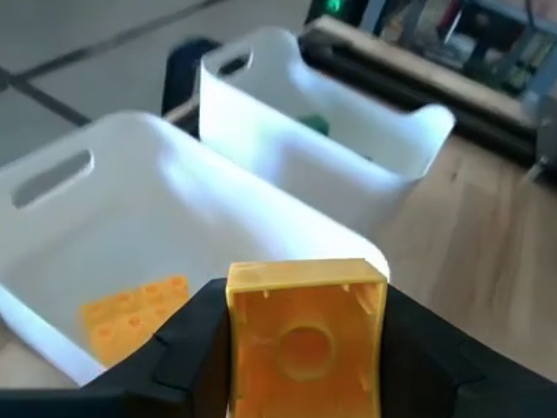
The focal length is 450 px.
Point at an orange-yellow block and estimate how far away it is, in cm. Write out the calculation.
Pixel: (305, 304)
Opposite edges: (233, 347), (380, 342)
Size in pixels = sqrt((380 - 233)**2 + (347 - 342)**2) = 147 px
Real size ~ 2.9 cm
Distance = focal length * real size / size in pixels = 450 * 2.9 / 147 = 8.9 cm
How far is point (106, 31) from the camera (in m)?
2.161
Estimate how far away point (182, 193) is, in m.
0.308
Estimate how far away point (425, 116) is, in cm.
39.7
